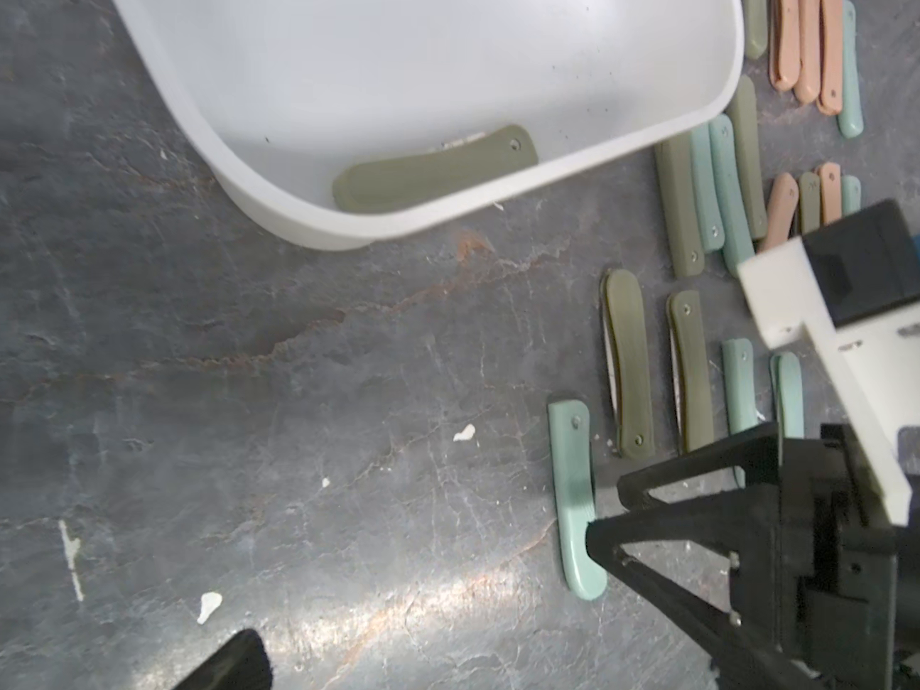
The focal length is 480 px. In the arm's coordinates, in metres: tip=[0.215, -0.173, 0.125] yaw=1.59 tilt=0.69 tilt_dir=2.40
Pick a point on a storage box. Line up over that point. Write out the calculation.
Storage box: pixel (403, 36)
Going straight down, the gripper lands at: (349, 514)
Offset right in the picture ≈ 0.025 m
Offset up in the picture ≈ 0.194 m
Picture right, in the arm's axes = (cos(yaw), sin(yaw)) = (cos(1.59), sin(1.59)) = (-0.019, 1.000)
Picture up, in the arm's axes = (-sin(yaw), cos(yaw)) = (-1.000, -0.019)
Move = offset right × picture right + offset up × picture up = 0.025 × (-0.019, 1.000) + 0.194 × (-1.000, -0.019) = (-0.194, 0.021) m
Goal = tip + move = (0.215, -0.173) + (-0.194, 0.021) = (0.021, -0.152) m
Length of the move = √((-0.194)² + 0.021²) = 0.195 m
Lined up before the move (within 0.02 m)? 0.195 ≥ 0.02, so no
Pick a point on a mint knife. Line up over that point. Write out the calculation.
Mint knife: pixel (574, 464)
Going straight down, the gripper lands at: (349, 514)
Offset right in the picture ≈ 0.111 m
Offset up in the picture ≈ 0.011 m
Picture right, in the arm's axes = (cos(yaw), sin(yaw)) = (cos(1.59), sin(1.59)) = (-0.019, 1.000)
Picture up, in the arm's axes = (-sin(yaw), cos(yaw)) = (-1.000, -0.019)
Move = offset right × picture right + offset up × picture up = 0.111 × (-0.019, 1.000) + 0.011 × (-1.000, -0.019) = (-0.013, 0.111) m
Goal = tip + move = (0.215, -0.173) + (-0.013, 0.111) = (0.202, -0.062) m
Length of the move = √((-0.013)² + 0.111²) = 0.112 m
Lined up before the move (within 0.02 m)? 0.112 ≥ 0.02, so no
